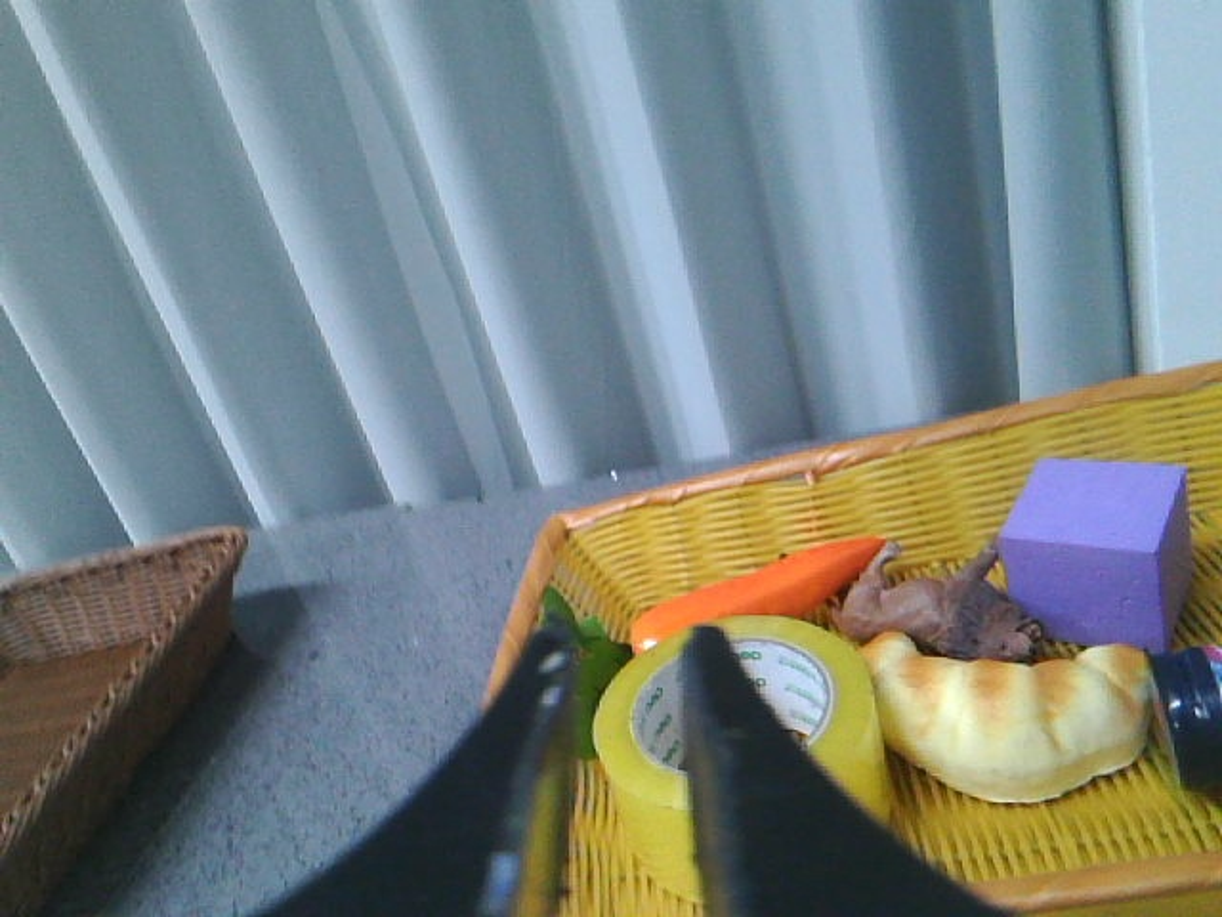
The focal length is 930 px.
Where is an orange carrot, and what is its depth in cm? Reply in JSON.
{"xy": [795, 583], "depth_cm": 45.7}
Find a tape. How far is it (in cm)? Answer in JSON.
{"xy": [812, 677], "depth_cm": 37.5}
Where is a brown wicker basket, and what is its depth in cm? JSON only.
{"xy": [111, 639], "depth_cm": 66.3}
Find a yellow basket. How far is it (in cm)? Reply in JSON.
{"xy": [1135, 816], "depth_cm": 32.6}
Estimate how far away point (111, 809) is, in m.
0.499
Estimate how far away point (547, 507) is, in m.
0.699
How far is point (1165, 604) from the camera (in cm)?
37.5
